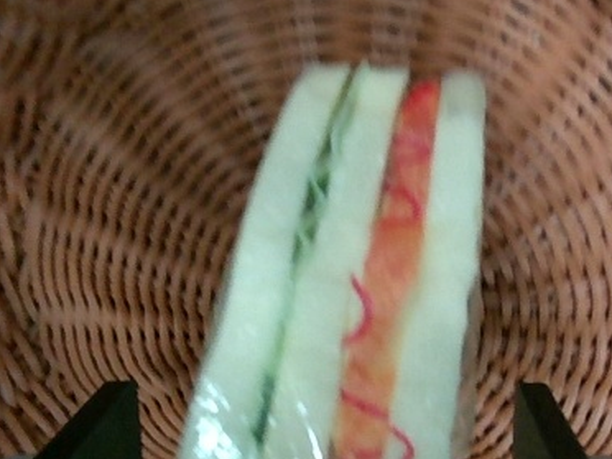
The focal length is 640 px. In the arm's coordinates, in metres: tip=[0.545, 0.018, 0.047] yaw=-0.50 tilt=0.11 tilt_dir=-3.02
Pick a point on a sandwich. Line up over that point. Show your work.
Sandwich: at (343, 343)
Spot straight below the gripper: (332, 392)
Offset right in the image ≈ 0.008 m
Offset up in the image ≈ 0.031 m
Image right, in the arm's axes = (cos(yaw), sin(yaw)) = (cos(-0.50), sin(-0.50)) = (0.878, -0.479)
Image up, in the arm's axes = (-sin(yaw), cos(yaw)) = (0.479, 0.878)
Move = offset right · image right + offset up · image up = 0.008 · (0.878, -0.479) + 0.031 · (0.479, 0.878) = (0.022, 0.023) m
New position = tip + move = (0.545, 0.018) + (0.022, 0.023) = (0.567, 0.041) m
Distance to move = √(0.022² + 0.023²) = 0.032 m
Already lined up (within 0.02 m)? 0.032 ≥ 0.02, so no
